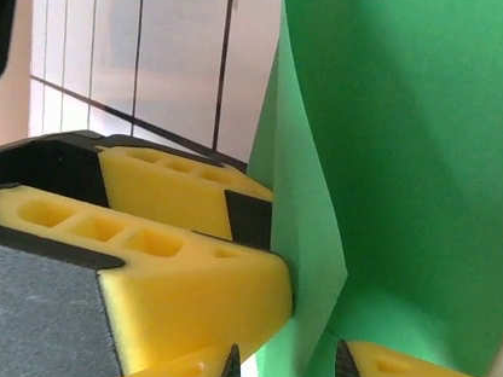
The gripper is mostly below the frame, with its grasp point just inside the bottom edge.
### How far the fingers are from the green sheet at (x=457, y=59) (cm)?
7.0

